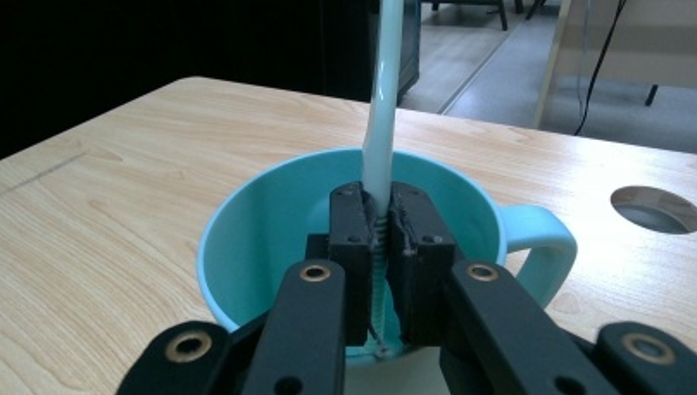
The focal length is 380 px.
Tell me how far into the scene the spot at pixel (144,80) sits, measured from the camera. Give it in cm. 119.1
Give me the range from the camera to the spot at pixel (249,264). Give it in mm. 118
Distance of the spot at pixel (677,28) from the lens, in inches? 39.9
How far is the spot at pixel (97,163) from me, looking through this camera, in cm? 35.5
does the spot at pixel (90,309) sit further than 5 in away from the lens Yes
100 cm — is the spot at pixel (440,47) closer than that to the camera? No
